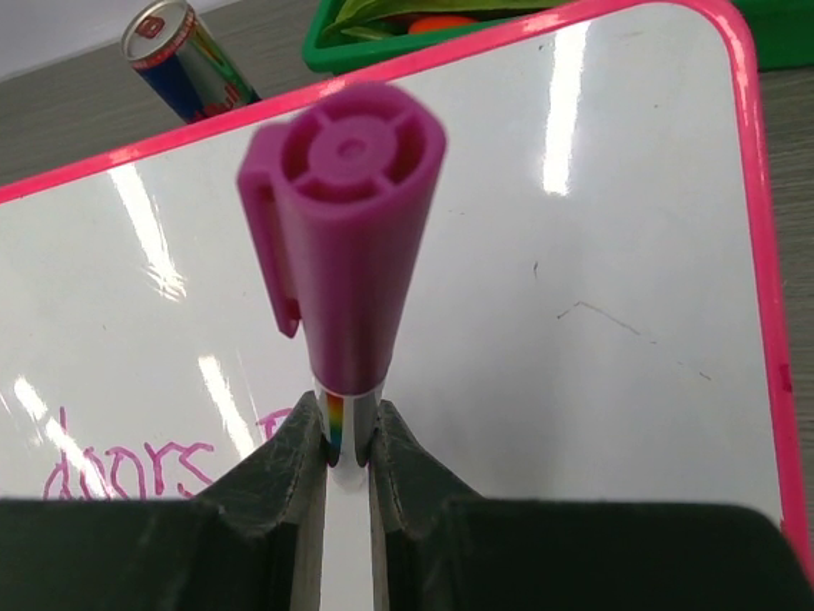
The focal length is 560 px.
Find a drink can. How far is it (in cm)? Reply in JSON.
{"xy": [192, 56], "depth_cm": 33.8}
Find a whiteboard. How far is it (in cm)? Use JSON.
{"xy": [587, 286], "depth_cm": 16.3}
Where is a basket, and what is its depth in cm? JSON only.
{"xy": [371, 35], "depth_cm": 38.9}
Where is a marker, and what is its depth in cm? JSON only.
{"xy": [342, 243], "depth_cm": 4.6}
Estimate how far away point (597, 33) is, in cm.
15.1
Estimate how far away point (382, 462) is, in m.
0.097
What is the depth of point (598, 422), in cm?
16.9
